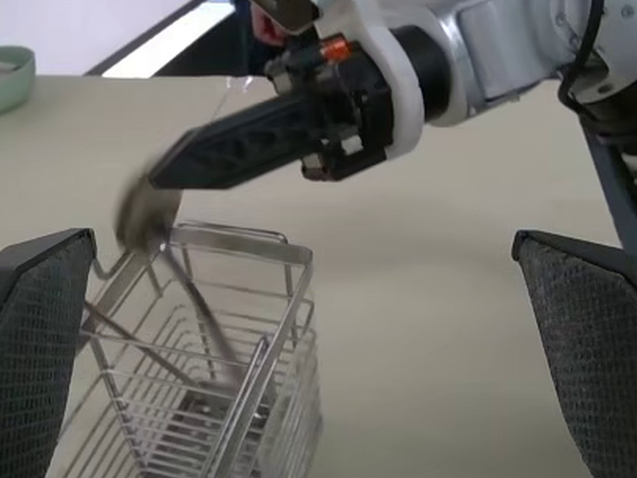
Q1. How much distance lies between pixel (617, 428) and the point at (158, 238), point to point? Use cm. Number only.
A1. 22.7

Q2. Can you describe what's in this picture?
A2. A robot arm with a dark gripper reaches over a metal wire basket holding long-handled metal utensils on a pale table, with part of a green bowl-like item at the left edge and the camera's own dark gripper fingers at both sides.

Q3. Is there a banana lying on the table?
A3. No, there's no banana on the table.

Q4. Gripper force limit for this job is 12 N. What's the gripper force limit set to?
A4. The gripper force limit is 12 N.

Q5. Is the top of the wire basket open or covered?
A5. The top of the wire basket is open.

